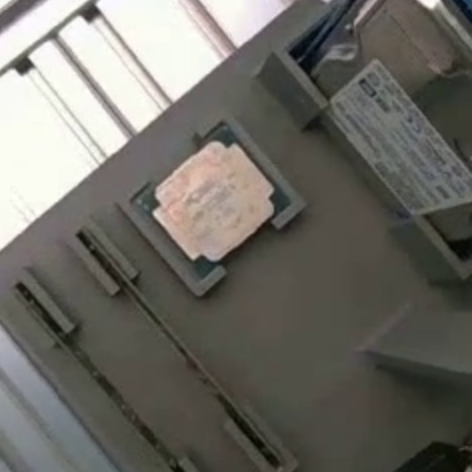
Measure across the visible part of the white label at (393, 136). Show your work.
True size ≈ 6.2 cm
Edge pixels: (349, 83), (452, 207)
Apparent size = √((452 - 349)² + (207 - 83)²) = 161 px
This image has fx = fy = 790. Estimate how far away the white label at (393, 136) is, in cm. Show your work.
Distance from the camera = focal length × true size / apparent size = 790 × 6.2 / 161 = 30.4 cm
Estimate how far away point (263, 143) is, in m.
0.362
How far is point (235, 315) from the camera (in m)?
0.362
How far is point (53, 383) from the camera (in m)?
0.370
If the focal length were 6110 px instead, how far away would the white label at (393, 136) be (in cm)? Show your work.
Distance from the camera = focal length × true size / apparent size = 6110 × 6.2 / 161 = 235.3 cm
